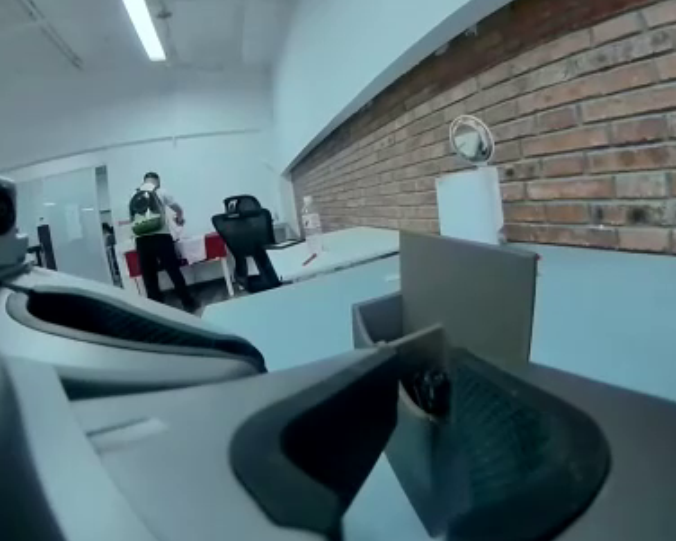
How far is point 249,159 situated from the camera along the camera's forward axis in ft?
12.069

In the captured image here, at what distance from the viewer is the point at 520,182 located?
56.5 centimetres

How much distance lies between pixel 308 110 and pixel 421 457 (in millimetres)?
2138

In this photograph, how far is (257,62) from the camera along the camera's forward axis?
328.9 cm

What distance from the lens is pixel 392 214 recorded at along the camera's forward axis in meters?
1.274

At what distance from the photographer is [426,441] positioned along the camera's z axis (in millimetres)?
118

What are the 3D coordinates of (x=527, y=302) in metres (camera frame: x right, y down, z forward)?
(0.085, 0.018, 0.105)

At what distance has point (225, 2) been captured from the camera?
78.68 inches

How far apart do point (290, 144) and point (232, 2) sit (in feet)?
5.371

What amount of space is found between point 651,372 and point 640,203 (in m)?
0.402

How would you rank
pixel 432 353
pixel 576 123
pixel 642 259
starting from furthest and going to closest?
1. pixel 576 123
2. pixel 642 259
3. pixel 432 353

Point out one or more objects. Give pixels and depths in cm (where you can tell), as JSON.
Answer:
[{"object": "person", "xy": [151, 234]}, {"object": "holder", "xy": [471, 277], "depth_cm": 14.5}]

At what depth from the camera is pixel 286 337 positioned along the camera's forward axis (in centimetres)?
45.1

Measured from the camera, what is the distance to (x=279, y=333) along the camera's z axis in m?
0.469

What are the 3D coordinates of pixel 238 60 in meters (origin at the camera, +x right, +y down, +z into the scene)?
(-1.591, -2.809, 3.204)

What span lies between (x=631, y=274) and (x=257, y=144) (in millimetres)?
4144

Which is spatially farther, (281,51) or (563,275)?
(281,51)
